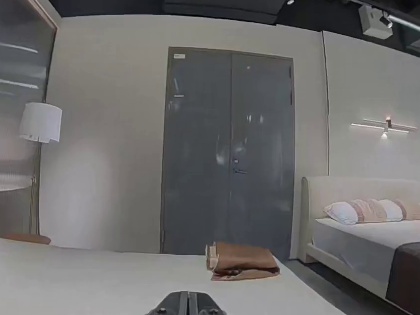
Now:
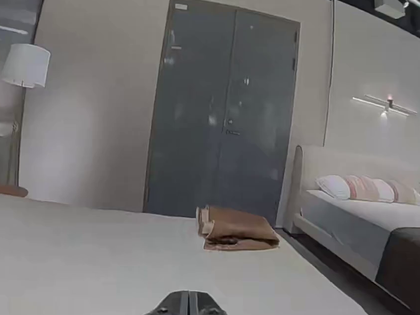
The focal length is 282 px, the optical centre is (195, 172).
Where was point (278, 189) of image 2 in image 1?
[289, 220]
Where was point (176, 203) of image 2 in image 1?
[191, 244]
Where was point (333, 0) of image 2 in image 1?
[322, 31]
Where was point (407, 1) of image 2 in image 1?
[390, 22]
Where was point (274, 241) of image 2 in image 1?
[276, 269]
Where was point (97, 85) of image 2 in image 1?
[108, 136]
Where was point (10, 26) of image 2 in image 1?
[22, 81]
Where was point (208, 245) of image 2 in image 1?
[215, 277]
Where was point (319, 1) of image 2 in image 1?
[308, 34]
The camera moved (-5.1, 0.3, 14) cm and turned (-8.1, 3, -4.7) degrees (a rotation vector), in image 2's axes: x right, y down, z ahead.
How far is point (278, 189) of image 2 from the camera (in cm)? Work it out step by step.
In image 1: (289, 220)
Lens distortion: small
Without the rotation = (289, 220) rotated by (8.1, -3, 4.7) degrees = (269, 186)
Parallax in x = 269 - 278 = -9 px, too small to triangulate
Depth ≈ 298.5 cm
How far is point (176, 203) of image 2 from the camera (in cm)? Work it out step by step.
In image 1: (191, 244)
Lens distortion: small
Without the rotation = (191, 244) rotated by (8.1, -3, 4.7) degrees = (172, 202)
Parallax in x = 172 - 176 = -4 px, too small to triangulate
Depth ≈ 287.4 cm
